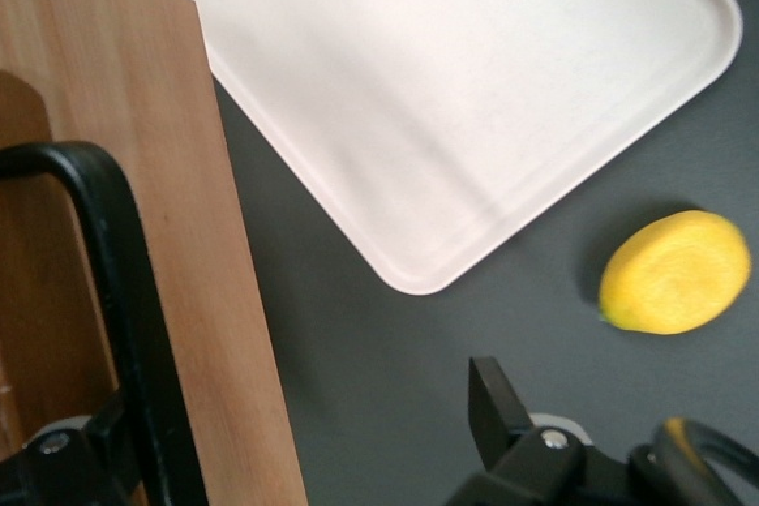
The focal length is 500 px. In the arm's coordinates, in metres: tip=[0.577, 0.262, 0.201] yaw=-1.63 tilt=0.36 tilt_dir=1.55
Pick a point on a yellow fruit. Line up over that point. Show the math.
Yellow fruit: at (676, 271)
Where the gripper would land: (443, 226)
Gap right in the picture ≈ 0.137 m
Gap up in the picture ≈ -0.014 m
Picture right, in the arm's axes = (cos(yaw), sin(yaw)) = (cos(-1.63), sin(-1.63)) = (-0.059, -0.998)
Picture up, in the arm's axes = (-sin(yaw), cos(yaw)) = (0.998, -0.059)
Move = gap right × picture right + gap up × picture up = 0.137 × (-0.059, -0.998) + (-0.014) × (0.998, -0.059) = (-0.022, -0.136) m
Goal = tip + move = (0.577, 0.262) + (-0.022, -0.136) = (0.555, 0.126) m
Length of the move = √((-0.022)² + (-0.136)²) = 0.138 m
Lined up already (within 0.02 m)? 0.138 ≥ 0.02, so no
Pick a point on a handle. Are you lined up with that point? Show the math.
Handle: at (120, 257)
Where the gripper would land: (443, 226)
Gap right in the picture ≈ -0.021 m
Gap up in the picture ≈ 0.047 m (measured parallel to the ground, though from here the point appears below the landing spot)
Picture right, in the arm's axes = (cos(yaw), sin(yaw)) = (cos(-1.63), sin(-1.63)) = (-0.059, -0.998)
Picture up, in the arm's axes = (-sin(yaw), cos(yaw)) = (0.998, -0.059)
Move = gap right × picture right + gap up × picture up = -0.021 × (-0.059, -0.998) + 0.047 × (0.998, -0.059) = (0.048, 0.018) m
Goal = tip + move = (0.577, 0.262) + (0.048, 0.018) = (0.625, 0.280) m
Length of the move = √(0.048² + 0.018²) = 0.051 m
Lined up (within 0.02 m)? 0.051 ≥ 0.02, so no
